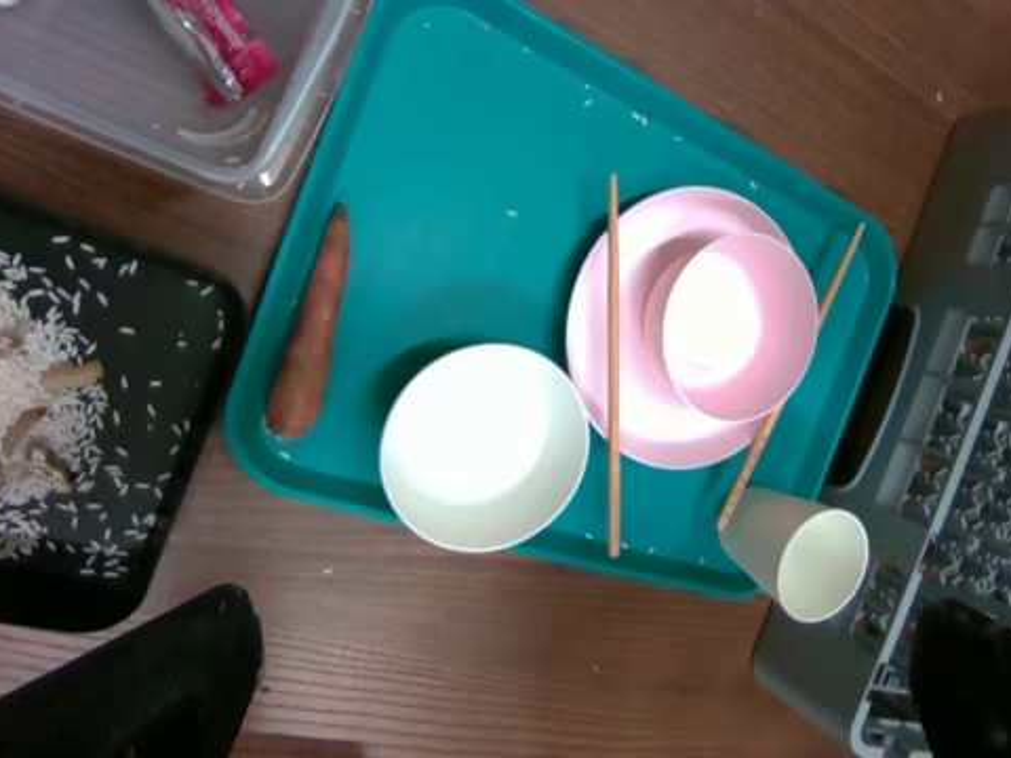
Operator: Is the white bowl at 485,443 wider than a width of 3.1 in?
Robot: Yes
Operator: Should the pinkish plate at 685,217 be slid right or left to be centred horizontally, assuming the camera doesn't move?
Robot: Left
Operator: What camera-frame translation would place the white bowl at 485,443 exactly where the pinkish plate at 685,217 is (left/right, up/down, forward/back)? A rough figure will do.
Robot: Right 5 in, up 6 in, forward 1 in
